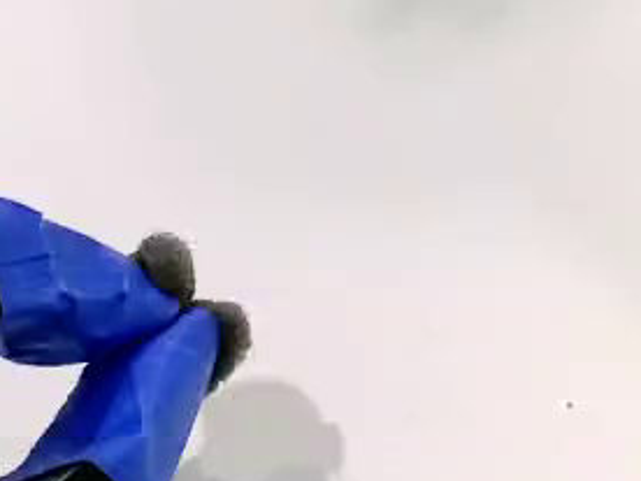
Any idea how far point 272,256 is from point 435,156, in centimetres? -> 3.3 centimetres.
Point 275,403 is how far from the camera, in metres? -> 0.177 metres.
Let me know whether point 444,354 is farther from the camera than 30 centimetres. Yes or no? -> No.
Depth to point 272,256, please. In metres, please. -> 0.184 metres.
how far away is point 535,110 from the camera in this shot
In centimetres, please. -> 17.3 centimetres.
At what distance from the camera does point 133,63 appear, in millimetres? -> 206 millimetres.
